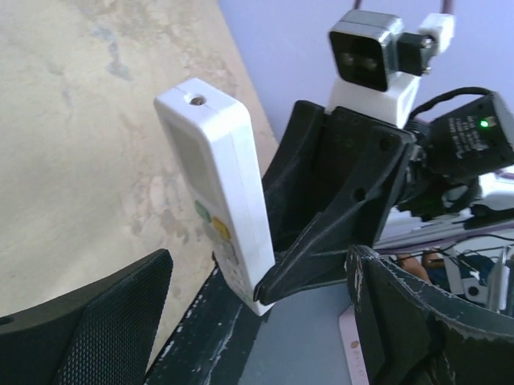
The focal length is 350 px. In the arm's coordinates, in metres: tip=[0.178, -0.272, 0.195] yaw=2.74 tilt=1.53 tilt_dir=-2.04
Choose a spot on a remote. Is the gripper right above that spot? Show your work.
Remote: pixel (204, 116)
Spot straight below the gripper: (15, 318)
Offset right in the picture ≈ -0.059 m (measured in the arm's xy plane; from this camera angle, the point appears right of the landing spot)
Offset up in the picture ≈ 0.019 m
Picture right, in the arm's axes = (cos(yaw), sin(yaw)) = (cos(2.74), sin(2.74)) = (-0.920, 0.391)
Picture up, in the arm's axes = (-sin(yaw), cos(yaw)) = (-0.391, -0.920)
Move = offset right × picture right + offset up × picture up = -0.059 × (-0.920, 0.391) + 0.019 × (-0.391, -0.920) = (0.047, -0.041) m
Goal = tip + move = (0.178, -0.272) + (0.047, -0.041) = (0.225, -0.313) m
Length of the move = √(0.047² + (-0.041)²) = 0.062 m
Lined up (within 0.02 m)? 0.062 ≥ 0.02, so no
